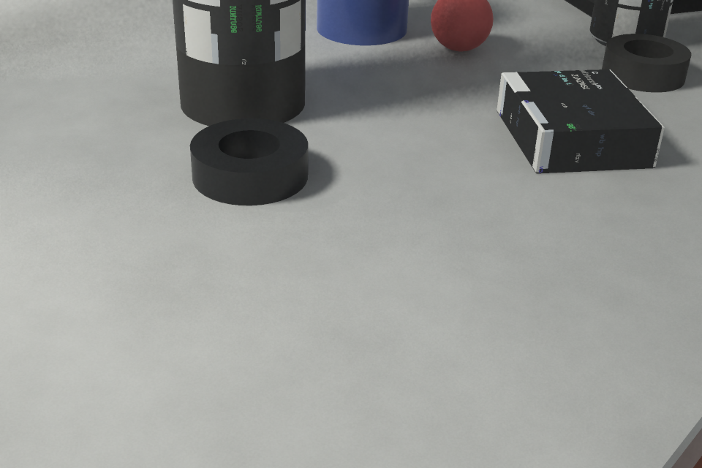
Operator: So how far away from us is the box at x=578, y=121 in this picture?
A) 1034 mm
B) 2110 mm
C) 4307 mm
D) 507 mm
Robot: D
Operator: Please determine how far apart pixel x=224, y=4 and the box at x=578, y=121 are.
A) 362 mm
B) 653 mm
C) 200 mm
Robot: C
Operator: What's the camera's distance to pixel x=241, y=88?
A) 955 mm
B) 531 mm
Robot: B
